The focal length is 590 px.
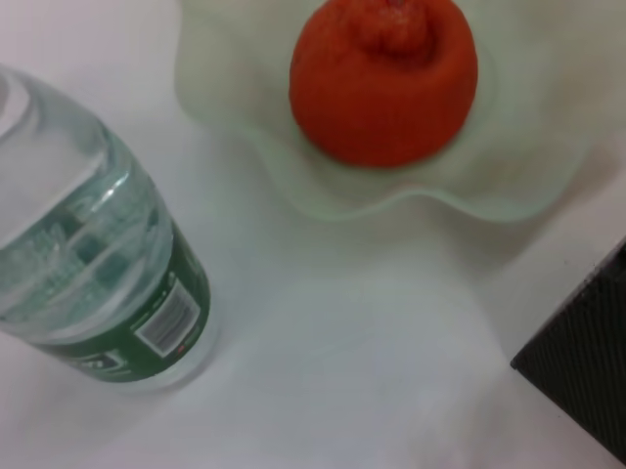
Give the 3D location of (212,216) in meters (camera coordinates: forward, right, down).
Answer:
(0.279, -0.050, -0.009)

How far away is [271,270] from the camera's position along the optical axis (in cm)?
26.5

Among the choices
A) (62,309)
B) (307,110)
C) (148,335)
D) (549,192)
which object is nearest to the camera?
(62,309)

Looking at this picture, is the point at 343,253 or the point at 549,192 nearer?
the point at 549,192

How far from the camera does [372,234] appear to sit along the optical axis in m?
0.271

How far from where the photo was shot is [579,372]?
19.8 cm

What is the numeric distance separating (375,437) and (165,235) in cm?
11.7

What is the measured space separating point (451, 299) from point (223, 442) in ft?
0.362

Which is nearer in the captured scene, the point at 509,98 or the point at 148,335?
the point at 148,335

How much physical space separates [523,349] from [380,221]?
8.6 centimetres

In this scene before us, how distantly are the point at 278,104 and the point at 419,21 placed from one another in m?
0.077

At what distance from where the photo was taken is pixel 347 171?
0.915 ft

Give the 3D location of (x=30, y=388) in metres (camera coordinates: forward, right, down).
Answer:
(0.246, -0.119, 0.063)

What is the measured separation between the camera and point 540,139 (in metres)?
0.274

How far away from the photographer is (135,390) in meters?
0.243

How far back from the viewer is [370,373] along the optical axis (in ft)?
0.793

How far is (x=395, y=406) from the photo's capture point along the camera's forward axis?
9.26 inches

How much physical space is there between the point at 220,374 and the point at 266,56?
154mm

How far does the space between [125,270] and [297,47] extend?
14.8 centimetres

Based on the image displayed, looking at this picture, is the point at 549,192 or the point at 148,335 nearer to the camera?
the point at 148,335

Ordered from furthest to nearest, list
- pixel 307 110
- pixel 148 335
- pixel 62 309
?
pixel 307 110 > pixel 148 335 > pixel 62 309

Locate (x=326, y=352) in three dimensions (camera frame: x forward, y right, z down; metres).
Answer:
(0.247, 0.003, 0.049)

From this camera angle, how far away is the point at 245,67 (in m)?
0.282
